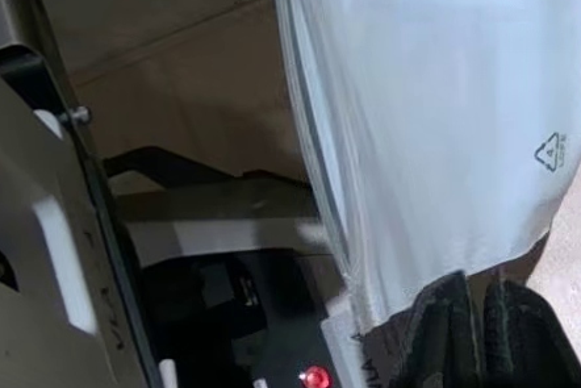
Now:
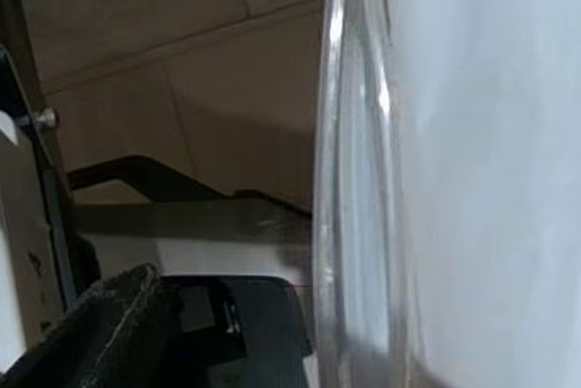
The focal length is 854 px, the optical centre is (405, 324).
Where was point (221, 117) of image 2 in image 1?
[220, 104]
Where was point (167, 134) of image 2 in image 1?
[170, 125]
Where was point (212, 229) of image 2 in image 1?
[224, 209]
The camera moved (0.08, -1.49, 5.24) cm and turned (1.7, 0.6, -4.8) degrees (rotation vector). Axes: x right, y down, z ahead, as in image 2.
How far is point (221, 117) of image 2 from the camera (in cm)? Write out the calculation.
Same point in image 1: (220, 104)
Lens distortion: small
Corrected for the turn = (220, 104) rotated by (-1.7, -0.6, 4.8) degrees = (230, 115)
Parallax in x = 230 − 221 = 9 px, too small to triangulate
Depth ≈ 103.8 cm
